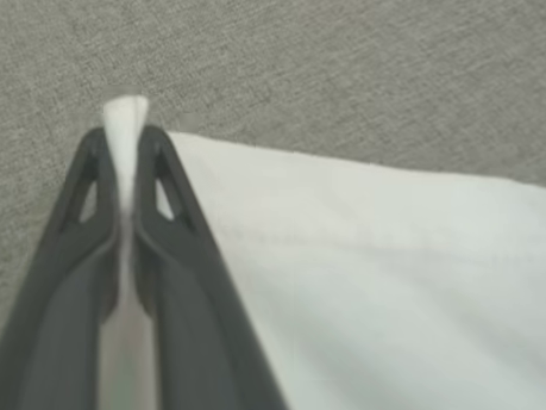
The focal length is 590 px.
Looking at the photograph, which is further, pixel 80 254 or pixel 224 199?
pixel 224 199

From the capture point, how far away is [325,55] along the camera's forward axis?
171 millimetres

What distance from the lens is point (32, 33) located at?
6.39 inches

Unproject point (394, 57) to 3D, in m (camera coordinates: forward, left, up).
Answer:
(0.173, -0.034, 0.042)

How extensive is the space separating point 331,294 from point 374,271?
0.039 ft

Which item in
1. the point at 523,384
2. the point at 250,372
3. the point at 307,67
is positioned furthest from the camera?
the point at 307,67

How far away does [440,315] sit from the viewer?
143 mm

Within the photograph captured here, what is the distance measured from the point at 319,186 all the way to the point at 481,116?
0.163 feet

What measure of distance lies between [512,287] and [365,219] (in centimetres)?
3.4

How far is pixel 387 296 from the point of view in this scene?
14.2cm

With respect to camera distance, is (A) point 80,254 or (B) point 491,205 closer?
(A) point 80,254

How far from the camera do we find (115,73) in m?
0.159

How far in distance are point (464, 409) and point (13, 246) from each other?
4.04 inches

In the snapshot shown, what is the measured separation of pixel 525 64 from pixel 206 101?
0.090m

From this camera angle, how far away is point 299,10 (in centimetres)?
17.8

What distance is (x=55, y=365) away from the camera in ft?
0.205

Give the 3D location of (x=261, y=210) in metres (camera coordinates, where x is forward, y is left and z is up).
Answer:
(0.146, 0.003, -0.001)

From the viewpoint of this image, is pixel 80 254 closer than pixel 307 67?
Yes

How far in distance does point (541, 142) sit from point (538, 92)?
1.6 cm

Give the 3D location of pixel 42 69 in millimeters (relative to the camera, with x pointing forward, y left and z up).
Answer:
(157, 65, 38)

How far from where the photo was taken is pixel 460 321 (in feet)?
0.470

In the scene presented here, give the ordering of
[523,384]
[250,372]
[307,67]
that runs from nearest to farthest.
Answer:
[250,372]
[523,384]
[307,67]

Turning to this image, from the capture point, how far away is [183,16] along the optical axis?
6.76 inches
